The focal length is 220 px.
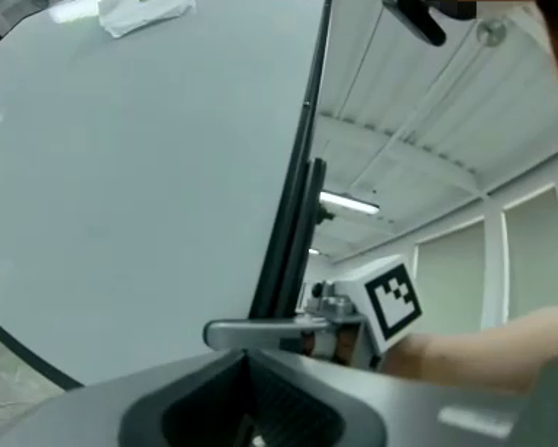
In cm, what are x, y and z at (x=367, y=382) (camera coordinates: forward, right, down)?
(7.2, 3.7, 6.0)

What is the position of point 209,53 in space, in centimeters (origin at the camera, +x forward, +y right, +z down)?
(27.4, -9.2, -25.7)

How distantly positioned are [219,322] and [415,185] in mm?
3191

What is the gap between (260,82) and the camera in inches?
10.56

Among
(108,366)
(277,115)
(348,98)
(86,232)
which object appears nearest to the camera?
(108,366)

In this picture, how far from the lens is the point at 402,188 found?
285.8 centimetres

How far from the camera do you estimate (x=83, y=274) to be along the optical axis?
0.538 ft

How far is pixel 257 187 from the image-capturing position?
222mm

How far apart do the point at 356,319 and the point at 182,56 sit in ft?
1.304

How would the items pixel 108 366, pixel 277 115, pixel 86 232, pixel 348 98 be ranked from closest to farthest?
pixel 108 366 < pixel 86 232 < pixel 277 115 < pixel 348 98

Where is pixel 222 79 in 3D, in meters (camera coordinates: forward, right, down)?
(0.260, -0.068, -0.194)

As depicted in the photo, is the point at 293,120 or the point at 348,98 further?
the point at 348,98

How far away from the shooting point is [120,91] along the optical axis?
0.232m

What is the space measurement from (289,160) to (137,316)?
0.728 feet

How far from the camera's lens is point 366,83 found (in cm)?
168.7

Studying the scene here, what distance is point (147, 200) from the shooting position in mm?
198

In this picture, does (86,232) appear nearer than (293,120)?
Yes

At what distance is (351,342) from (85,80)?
0.496 metres

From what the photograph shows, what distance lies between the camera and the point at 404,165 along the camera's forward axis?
243.1cm

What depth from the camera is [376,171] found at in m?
2.659

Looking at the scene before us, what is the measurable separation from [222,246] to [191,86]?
0.712ft

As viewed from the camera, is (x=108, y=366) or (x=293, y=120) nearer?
(x=108, y=366)

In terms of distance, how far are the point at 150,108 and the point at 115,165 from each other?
0.288 feet
